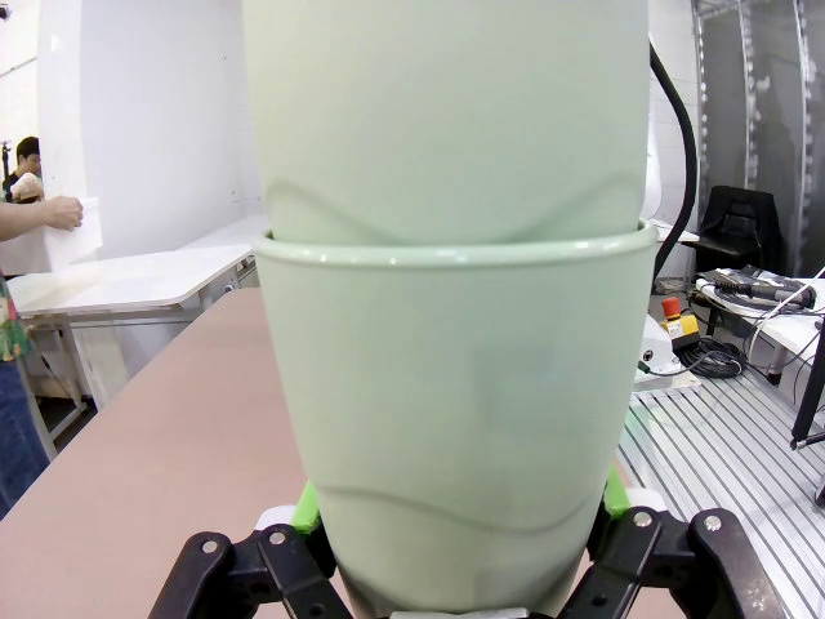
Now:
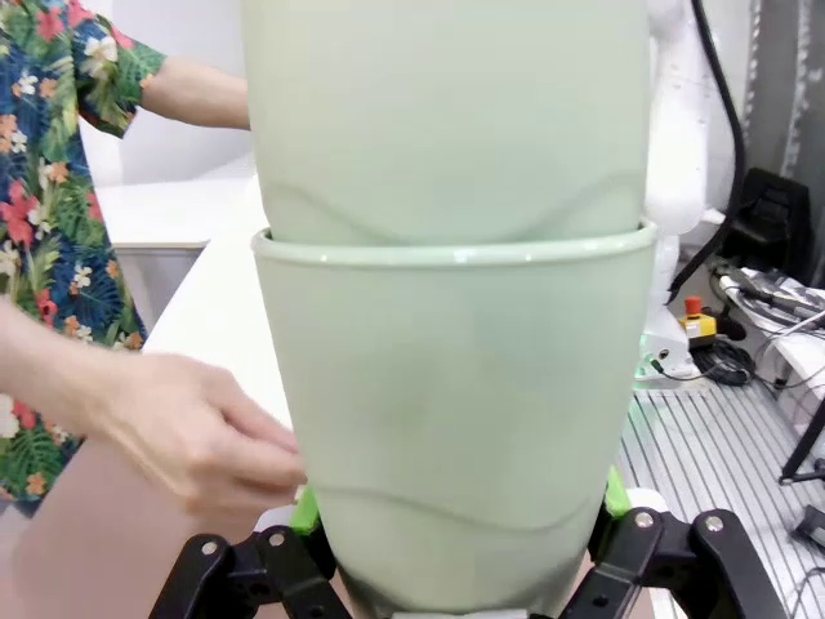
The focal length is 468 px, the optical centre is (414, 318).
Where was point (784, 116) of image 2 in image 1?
[739, 132]
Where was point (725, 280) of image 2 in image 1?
[699, 282]
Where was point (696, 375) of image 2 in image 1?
[685, 371]
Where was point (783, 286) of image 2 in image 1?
[760, 278]
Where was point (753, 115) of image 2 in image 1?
[708, 137]
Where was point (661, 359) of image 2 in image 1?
[647, 360]
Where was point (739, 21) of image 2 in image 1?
[684, 45]
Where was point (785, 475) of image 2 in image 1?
[797, 438]
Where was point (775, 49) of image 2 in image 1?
[721, 67]
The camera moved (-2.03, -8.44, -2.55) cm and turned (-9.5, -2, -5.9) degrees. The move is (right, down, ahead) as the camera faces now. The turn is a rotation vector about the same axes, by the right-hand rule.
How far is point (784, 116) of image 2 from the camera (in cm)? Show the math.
Same point in image 1: (739, 132)
Lens distortion: too large to triangulate
Depth ≈ 232.8 cm
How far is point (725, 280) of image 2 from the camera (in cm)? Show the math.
Same point in image 1: (699, 282)
Lens distortion: too large to triangulate
Depth ≈ 100.8 cm
